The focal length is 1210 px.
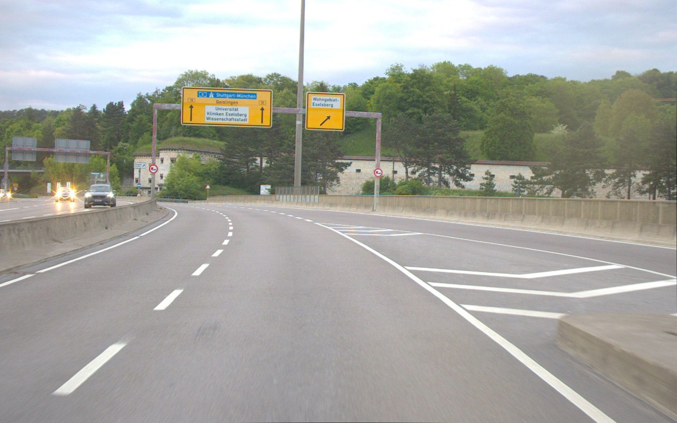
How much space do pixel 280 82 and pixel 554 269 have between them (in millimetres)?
55543

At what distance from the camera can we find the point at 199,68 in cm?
7651

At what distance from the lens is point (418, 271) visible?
72.3 ft

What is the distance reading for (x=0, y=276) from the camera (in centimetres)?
1981

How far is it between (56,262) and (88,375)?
1503 centimetres

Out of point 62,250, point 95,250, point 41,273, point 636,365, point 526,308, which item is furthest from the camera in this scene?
point 95,250

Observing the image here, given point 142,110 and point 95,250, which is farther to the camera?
point 142,110

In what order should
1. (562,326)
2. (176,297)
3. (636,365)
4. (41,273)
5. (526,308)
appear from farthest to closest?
(41,273)
(176,297)
(526,308)
(562,326)
(636,365)

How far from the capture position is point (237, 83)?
7694 cm

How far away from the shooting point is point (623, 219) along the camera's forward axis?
3889cm

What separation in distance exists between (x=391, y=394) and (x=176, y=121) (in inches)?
2705

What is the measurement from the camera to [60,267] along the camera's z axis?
2281cm

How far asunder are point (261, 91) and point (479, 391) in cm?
6871

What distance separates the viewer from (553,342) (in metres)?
12.0

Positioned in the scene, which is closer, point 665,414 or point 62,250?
point 665,414

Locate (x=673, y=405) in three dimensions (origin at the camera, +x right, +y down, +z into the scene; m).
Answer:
(2.26, 1.32, 8.09)

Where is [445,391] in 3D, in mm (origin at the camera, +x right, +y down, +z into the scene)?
(838, 1404, 9277)

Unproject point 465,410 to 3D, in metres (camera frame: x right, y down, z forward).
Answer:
(0.91, 1.42, 8.50)

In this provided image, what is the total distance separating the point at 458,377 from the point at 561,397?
3.89ft

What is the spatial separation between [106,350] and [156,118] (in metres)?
65.9

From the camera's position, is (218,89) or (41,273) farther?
(218,89)

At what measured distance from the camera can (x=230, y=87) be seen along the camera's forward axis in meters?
76.9

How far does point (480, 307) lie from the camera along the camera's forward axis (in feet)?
51.4
